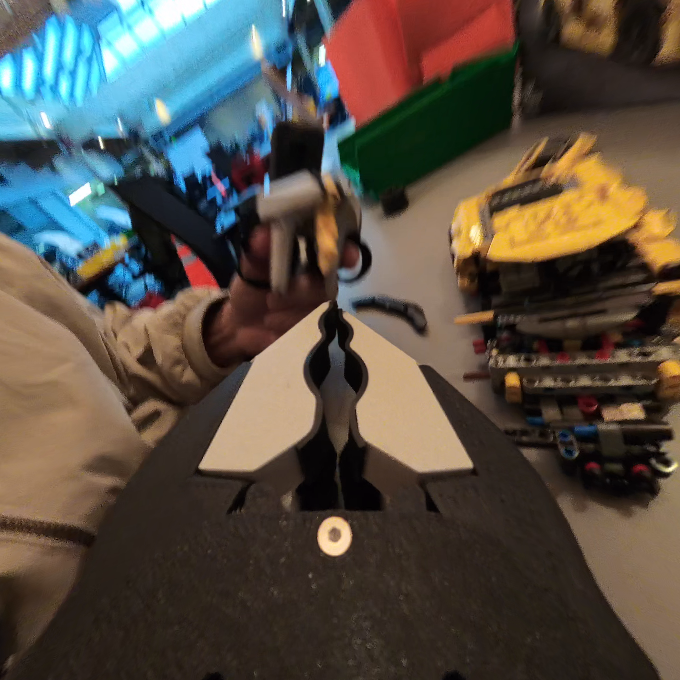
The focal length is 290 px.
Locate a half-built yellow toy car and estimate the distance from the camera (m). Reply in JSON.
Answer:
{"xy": [559, 235], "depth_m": 0.164}

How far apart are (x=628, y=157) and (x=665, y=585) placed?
38.5 centimetres

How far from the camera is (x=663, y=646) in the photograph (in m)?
0.10

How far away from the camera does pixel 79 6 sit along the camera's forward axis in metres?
2.98

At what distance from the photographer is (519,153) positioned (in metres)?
0.42

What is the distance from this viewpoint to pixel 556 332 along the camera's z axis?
0.15 metres

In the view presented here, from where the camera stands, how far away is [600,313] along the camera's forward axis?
149 millimetres

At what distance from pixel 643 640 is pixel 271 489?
0.501 ft

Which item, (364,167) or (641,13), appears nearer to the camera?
(641,13)

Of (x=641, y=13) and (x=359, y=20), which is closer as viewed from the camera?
(x=641, y=13)

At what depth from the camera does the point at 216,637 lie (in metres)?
0.04

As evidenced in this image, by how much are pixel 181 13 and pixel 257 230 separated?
21.537 ft

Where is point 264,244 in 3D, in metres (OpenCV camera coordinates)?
(-0.048, -0.060, 0.182)

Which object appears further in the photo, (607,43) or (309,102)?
(309,102)

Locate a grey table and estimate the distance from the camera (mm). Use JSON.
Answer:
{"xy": [434, 265], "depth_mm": 324}

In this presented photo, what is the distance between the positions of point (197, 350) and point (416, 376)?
25.8cm

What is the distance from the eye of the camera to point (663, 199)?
0.783 feet

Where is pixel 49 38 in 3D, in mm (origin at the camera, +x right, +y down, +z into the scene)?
(-3711, -3856, 3644)

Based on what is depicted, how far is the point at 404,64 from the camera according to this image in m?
0.61
